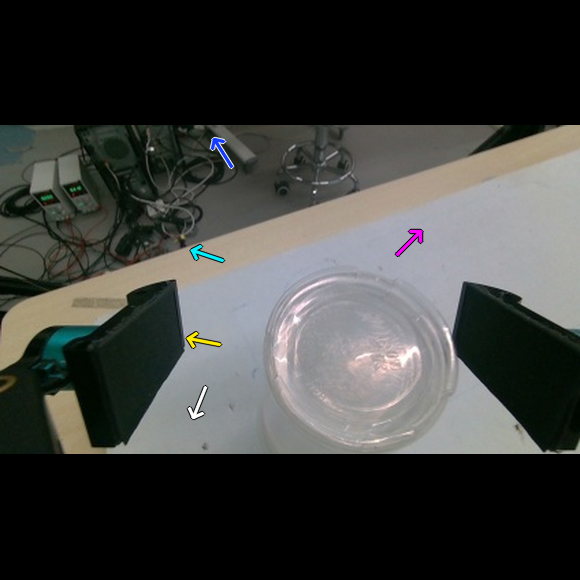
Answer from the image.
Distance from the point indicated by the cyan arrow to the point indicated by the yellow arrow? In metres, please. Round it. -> 0.13 metres
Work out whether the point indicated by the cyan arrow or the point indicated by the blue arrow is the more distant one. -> the point indicated by the blue arrow
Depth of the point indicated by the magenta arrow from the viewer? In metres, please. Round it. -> 0.36 metres
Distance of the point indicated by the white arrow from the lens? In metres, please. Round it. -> 0.24 metres
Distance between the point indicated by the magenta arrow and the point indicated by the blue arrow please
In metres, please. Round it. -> 1.56 metres
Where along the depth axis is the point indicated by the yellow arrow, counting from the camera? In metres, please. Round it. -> 0.28 metres
